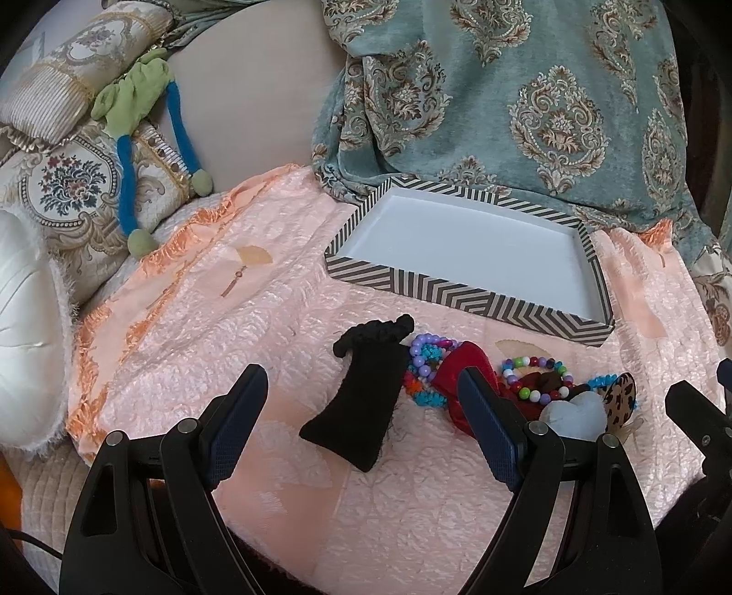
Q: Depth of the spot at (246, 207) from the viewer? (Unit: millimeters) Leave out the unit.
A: 455
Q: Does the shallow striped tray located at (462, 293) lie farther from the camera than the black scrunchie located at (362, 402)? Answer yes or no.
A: Yes
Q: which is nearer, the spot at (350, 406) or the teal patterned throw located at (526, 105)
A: spot at (350, 406)
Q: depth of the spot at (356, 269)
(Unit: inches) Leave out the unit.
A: 11.8
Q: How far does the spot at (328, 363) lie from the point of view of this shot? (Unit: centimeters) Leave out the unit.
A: 24.3
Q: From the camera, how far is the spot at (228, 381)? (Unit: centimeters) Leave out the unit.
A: 21.3
